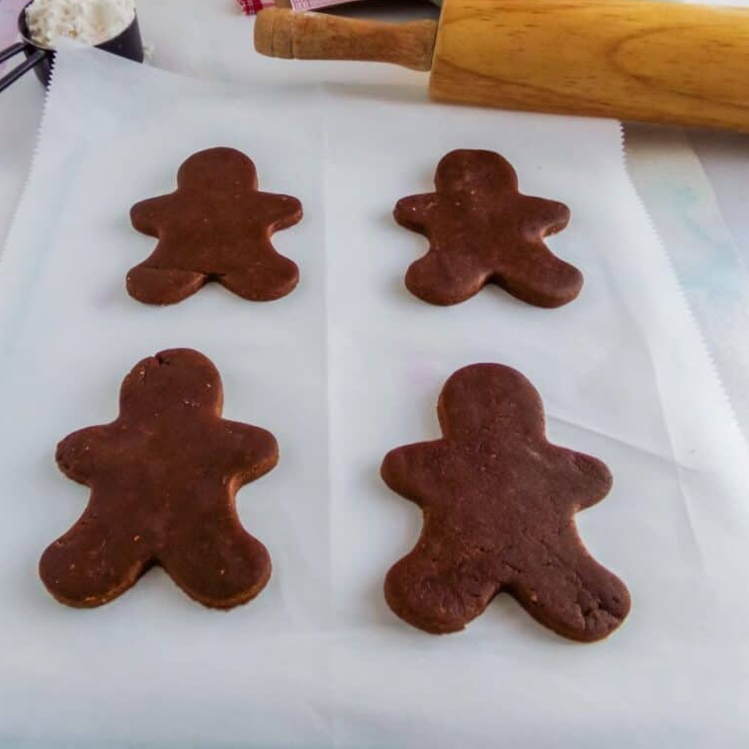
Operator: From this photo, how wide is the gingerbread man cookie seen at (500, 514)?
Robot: 7.8 cm
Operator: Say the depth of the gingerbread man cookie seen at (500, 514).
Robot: 38.4 cm
